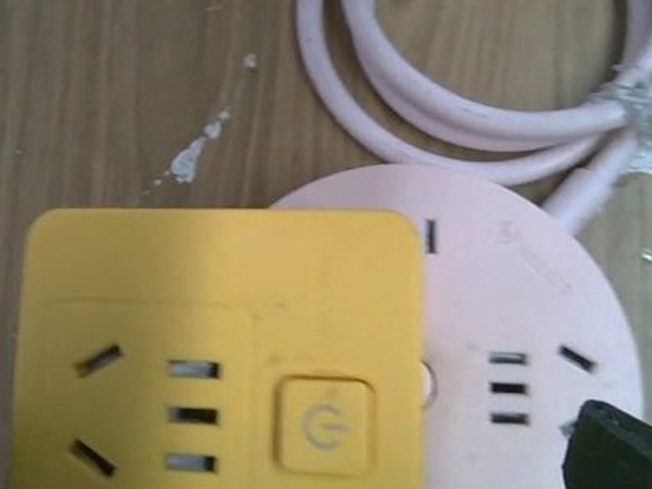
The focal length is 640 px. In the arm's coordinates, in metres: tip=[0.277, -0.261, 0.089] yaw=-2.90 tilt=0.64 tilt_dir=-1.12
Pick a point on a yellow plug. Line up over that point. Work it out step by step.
Yellow plug: pixel (215, 413)
Going straight down, the gripper lands at: (266, 446)
Offset right in the image ≈ -0.006 m
Offset up in the image ≈ 0.006 m
Image right, in the arm's axes = (cos(yaw), sin(yaw)) = (cos(-2.90), sin(-2.90)) = (-0.971, -0.239)
Image up, in the arm's axes = (-sin(yaw), cos(yaw)) = (0.239, -0.971)
Move = offset right × image right + offset up × image up = -0.006 × (-0.971, -0.239) + 0.006 × (0.239, -0.971) = (0.007, -0.004) m
Target = tip + move = (0.277, -0.261) + (0.007, -0.004) = (0.284, -0.265) m
Distance to move = √(0.007² + (-0.004)²) = 0.008 m
Lined up before moving (within 0.02 m)? 0.008 < 0.02, so yes
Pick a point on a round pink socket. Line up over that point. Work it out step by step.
Round pink socket: pixel (527, 359)
Going straight down, the gripper lands at: (266, 446)
Offset right in the image ≈ 0.049 m
Offset up in the image ≈ 0.011 m
Image right, in the arm's axes = (cos(yaw), sin(yaw)) = (cos(-2.90), sin(-2.90)) = (-0.971, -0.239)
Image up, in the arm's axes = (-sin(yaw), cos(yaw)) = (0.239, -0.971)
Move = offset right × image right + offset up × image up = 0.049 × (-0.971, -0.239) + 0.011 × (0.239, -0.971) = (-0.045, -0.022) m
Target = tip + move = (0.277, -0.261) + (-0.045, -0.022) = (0.232, -0.283) m
Distance to move = √((-0.045)² + (-0.022)²) = 0.050 m
Lined up before moving (within 0.02 m)? 0.050 ≥ 0.02, so no
